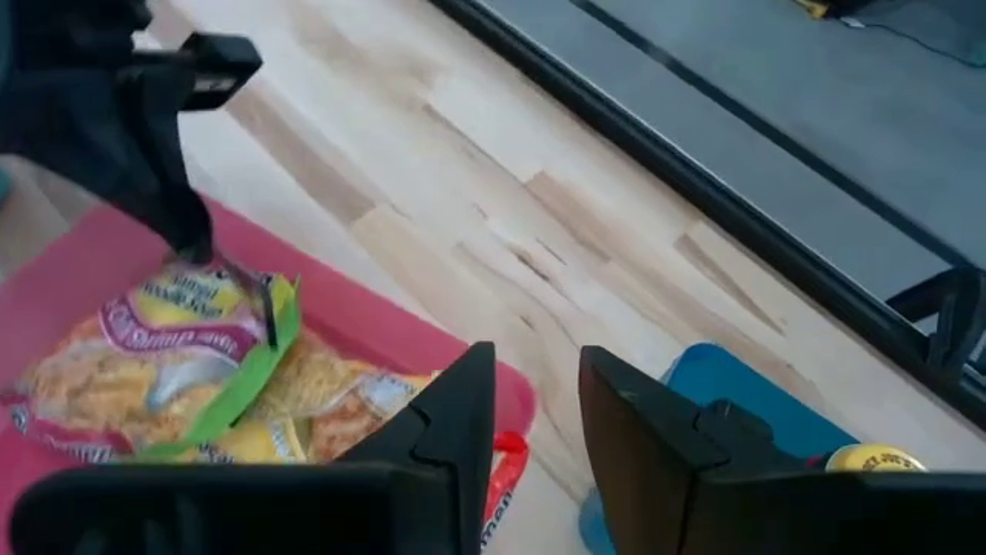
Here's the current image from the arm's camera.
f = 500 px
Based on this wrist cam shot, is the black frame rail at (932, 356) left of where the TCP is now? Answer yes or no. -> no
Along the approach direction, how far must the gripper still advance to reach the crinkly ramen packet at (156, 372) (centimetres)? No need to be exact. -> That'd be 10 cm.
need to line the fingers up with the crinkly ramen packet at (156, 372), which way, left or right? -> I'd say left.
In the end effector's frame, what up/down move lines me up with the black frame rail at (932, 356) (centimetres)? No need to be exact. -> Shift 12 cm down.
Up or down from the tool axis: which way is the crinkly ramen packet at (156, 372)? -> It's down in the gripper's frame.
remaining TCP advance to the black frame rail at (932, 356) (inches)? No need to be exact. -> Estimated 9 in.
